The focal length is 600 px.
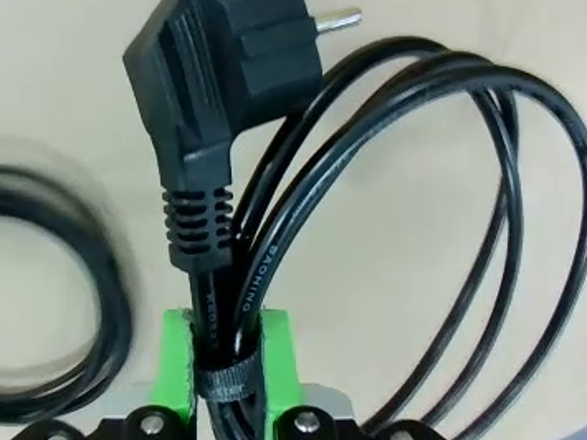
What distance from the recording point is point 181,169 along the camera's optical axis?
0.119m

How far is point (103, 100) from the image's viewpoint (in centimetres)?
27.2

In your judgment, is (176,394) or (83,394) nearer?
(176,394)

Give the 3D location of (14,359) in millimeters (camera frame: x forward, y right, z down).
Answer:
(308, -155, 80)

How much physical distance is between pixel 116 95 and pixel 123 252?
0.266 ft

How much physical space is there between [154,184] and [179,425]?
0.199 meters

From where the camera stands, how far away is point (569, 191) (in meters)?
0.342

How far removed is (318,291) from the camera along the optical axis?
32.9 cm

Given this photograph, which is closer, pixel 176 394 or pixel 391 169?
pixel 176 394

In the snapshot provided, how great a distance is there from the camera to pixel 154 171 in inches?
11.37

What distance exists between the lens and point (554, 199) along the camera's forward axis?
0.341 metres

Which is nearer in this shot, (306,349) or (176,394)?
(176,394)

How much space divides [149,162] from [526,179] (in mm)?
211

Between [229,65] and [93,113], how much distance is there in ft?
0.608

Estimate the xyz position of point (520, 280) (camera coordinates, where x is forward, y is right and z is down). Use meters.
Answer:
(0.356, 0.141, 0.037)

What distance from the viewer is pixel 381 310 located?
34.2cm

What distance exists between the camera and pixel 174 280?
310mm

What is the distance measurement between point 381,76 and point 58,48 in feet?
0.518

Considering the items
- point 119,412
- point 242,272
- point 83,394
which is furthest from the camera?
point 119,412

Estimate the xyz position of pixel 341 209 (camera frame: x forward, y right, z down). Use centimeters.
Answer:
(31.6, 2.5, -0.6)

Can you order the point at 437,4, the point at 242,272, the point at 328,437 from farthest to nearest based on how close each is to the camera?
the point at 437,4, the point at 242,272, the point at 328,437

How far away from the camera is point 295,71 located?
11.3cm

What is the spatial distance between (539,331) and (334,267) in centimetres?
15.8
